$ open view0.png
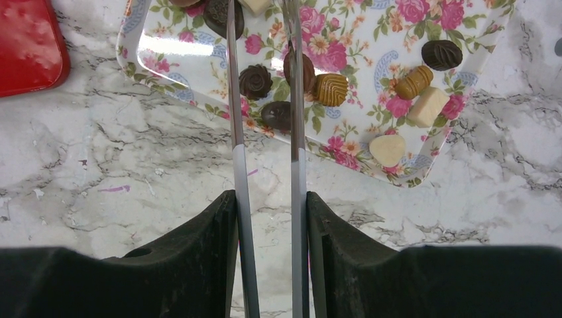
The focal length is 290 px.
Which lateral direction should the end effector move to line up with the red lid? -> left
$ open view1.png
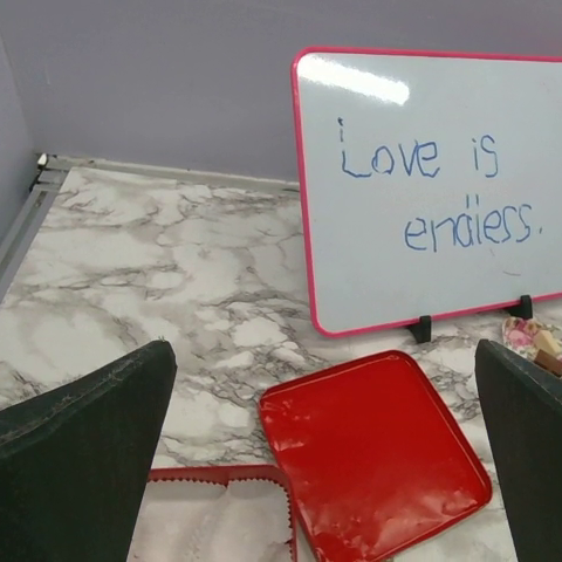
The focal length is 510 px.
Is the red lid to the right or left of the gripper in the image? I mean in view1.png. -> right
